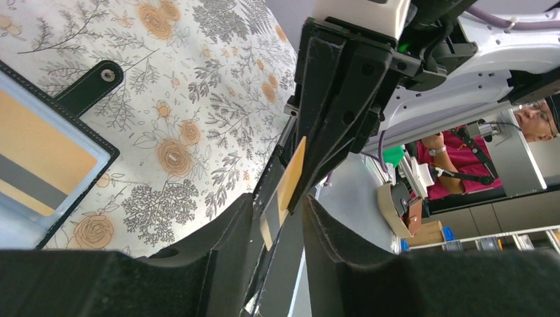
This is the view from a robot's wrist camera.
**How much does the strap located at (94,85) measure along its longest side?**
2.1 inches

